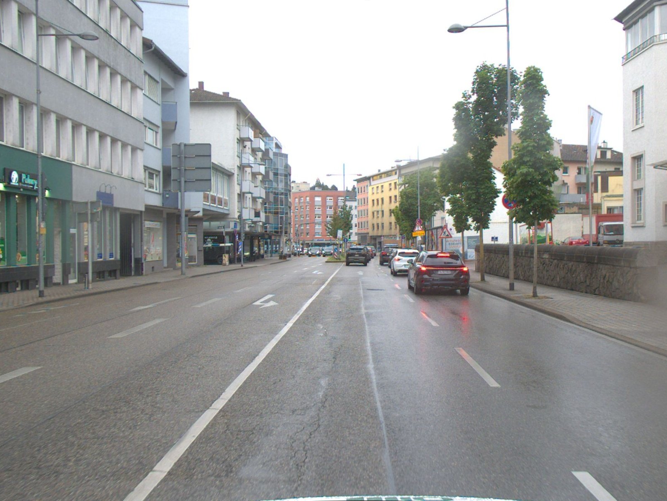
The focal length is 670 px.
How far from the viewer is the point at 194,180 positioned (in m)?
43.2

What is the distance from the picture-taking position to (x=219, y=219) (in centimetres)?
7074

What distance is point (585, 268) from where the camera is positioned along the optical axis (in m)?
20.6

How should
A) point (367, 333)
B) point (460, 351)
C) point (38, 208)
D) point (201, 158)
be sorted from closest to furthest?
point (460, 351) → point (367, 333) → point (38, 208) → point (201, 158)

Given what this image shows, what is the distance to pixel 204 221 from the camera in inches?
2320

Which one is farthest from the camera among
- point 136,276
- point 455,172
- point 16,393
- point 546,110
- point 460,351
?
point 136,276

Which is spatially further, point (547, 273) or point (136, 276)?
point (136, 276)

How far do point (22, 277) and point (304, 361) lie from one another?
20.2 meters

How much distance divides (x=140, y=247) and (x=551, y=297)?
26.9 meters

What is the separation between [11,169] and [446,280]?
52.8ft

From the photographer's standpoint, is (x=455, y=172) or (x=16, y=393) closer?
(x=16, y=393)

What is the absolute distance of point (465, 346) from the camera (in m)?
11.0

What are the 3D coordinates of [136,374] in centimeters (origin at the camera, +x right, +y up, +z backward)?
(-238, -143, -826)

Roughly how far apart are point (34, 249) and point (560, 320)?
20762mm

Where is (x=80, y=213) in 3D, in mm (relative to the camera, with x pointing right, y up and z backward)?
(-10725, 1494, -29092)

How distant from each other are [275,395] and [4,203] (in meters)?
25.5

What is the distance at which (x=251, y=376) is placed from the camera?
27.2 ft

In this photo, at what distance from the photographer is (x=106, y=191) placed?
112ft

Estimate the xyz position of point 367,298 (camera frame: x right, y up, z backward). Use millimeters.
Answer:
(1093, -1440, -21292)

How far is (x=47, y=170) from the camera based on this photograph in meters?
27.8

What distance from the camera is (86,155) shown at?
1250 inches

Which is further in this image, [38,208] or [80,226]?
[80,226]

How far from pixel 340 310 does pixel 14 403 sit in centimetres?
1057
